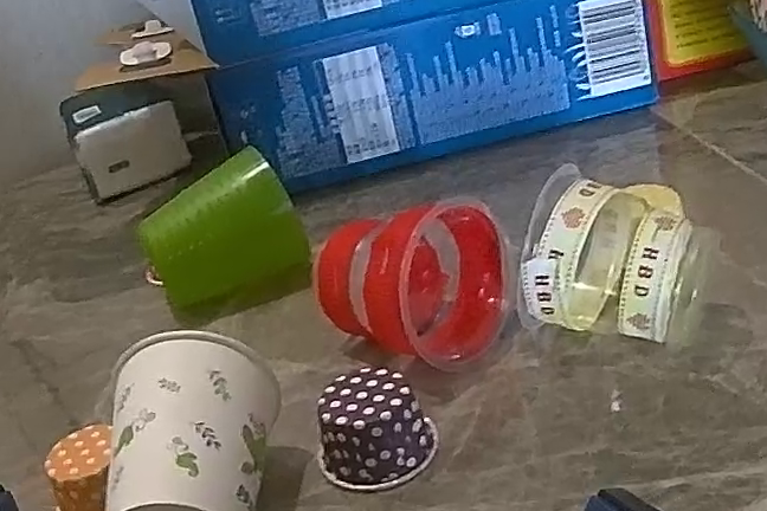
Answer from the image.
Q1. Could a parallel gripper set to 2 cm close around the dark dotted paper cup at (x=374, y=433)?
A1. No

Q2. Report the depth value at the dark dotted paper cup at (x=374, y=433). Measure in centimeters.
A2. 33.8 cm

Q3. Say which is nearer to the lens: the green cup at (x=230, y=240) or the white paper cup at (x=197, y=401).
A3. The white paper cup

